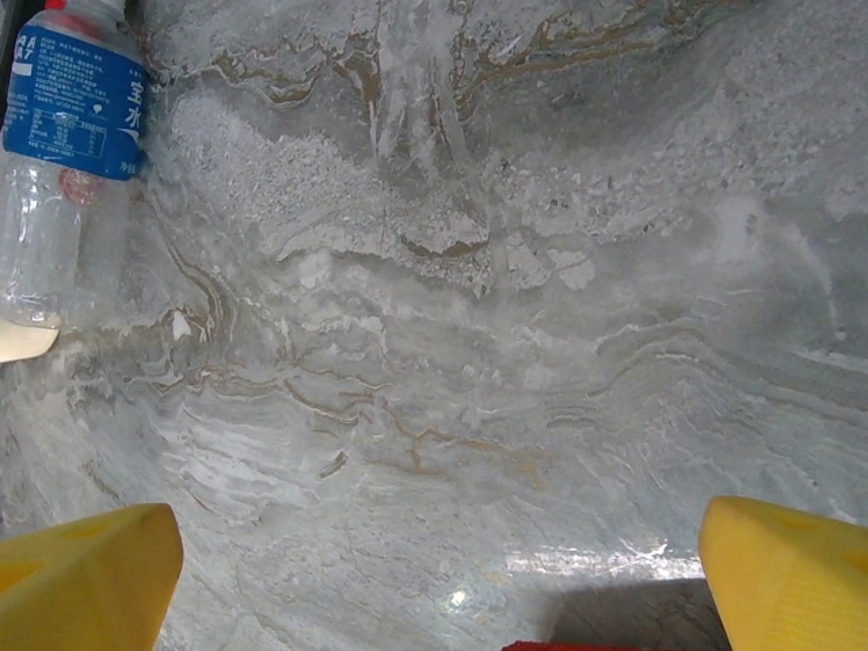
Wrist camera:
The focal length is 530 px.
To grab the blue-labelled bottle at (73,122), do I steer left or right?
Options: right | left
left
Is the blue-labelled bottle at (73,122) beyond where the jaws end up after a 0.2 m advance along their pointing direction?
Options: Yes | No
Yes
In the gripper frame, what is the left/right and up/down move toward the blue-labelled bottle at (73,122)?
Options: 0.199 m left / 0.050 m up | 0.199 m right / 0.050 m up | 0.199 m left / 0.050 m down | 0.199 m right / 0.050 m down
0.199 m left / 0.050 m up
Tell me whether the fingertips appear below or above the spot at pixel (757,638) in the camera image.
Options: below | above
above
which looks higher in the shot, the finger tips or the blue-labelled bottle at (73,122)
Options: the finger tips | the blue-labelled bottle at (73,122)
the blue-labelled bottle at (73,122)
